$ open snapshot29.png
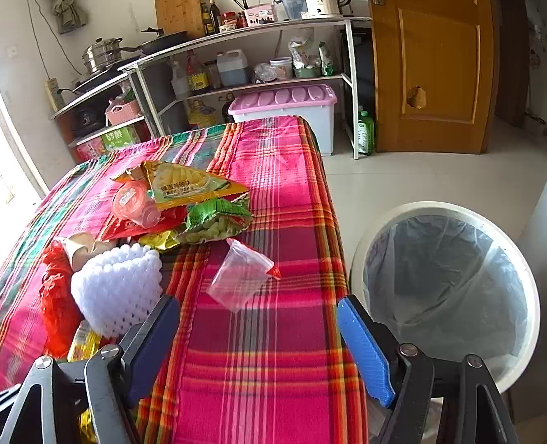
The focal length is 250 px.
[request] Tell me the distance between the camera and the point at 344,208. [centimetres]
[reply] 100.3 centimeters
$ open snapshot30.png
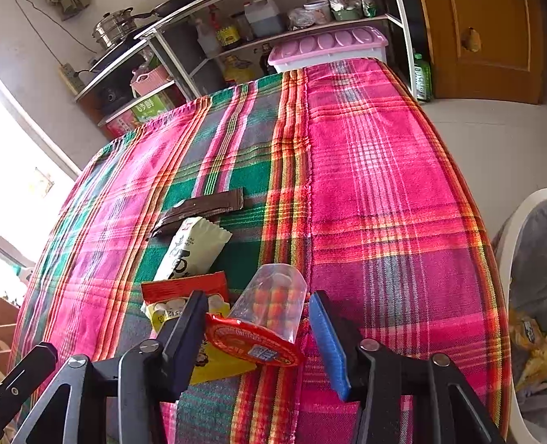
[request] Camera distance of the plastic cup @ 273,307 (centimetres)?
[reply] 11.3 centimeters
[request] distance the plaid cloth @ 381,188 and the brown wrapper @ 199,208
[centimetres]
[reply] 13.0 centimeters
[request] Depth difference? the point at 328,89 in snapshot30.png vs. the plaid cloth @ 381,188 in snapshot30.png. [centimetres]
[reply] 9.7 centimeters
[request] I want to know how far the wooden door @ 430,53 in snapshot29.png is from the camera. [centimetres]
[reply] 84.8 centimeters
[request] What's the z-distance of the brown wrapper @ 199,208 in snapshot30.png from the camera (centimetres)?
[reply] 18.6 centimeters
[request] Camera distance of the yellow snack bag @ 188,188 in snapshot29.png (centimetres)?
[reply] 22.7 centimeters
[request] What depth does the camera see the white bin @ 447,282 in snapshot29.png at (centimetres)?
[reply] 31.9 centimeters
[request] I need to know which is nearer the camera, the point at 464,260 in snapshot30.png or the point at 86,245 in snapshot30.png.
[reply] The point at 464,260 in snapshot30.png
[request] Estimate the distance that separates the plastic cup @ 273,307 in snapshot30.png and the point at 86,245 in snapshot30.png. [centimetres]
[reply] 26.8 centimeters
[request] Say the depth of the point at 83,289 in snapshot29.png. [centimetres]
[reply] 13.1 centimeters
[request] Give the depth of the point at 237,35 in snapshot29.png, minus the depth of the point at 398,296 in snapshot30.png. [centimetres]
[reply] 84.5 centimeters
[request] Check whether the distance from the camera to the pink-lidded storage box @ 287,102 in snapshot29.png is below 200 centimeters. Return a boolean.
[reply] True
